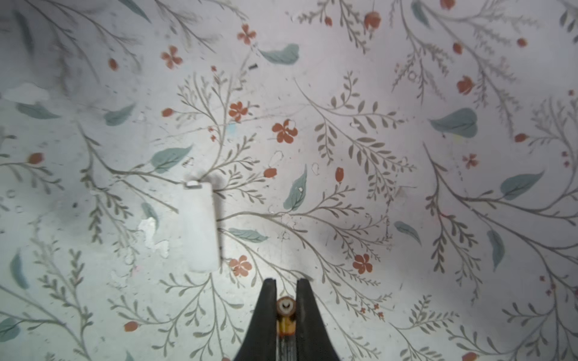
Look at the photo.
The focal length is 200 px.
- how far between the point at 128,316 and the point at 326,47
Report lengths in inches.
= 9.1
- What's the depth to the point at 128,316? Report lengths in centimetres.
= 14.7
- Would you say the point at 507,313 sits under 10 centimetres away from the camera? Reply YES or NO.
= NO
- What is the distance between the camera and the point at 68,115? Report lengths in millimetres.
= 143
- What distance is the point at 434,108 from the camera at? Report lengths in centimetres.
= 14.2
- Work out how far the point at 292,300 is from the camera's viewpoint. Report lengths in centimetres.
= 8.1
